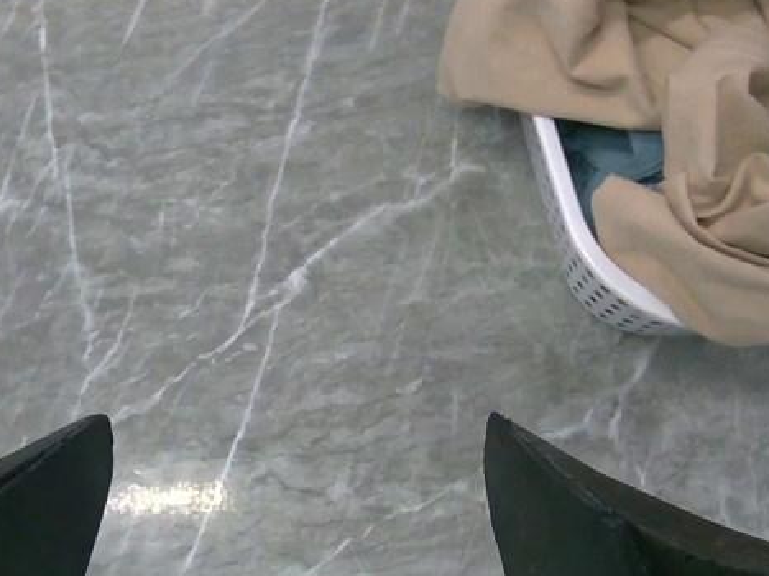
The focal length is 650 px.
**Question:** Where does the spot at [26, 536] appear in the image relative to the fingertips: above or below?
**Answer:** below

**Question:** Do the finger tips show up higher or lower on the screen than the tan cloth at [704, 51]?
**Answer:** lower

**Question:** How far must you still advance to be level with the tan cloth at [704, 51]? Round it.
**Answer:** 20 cm

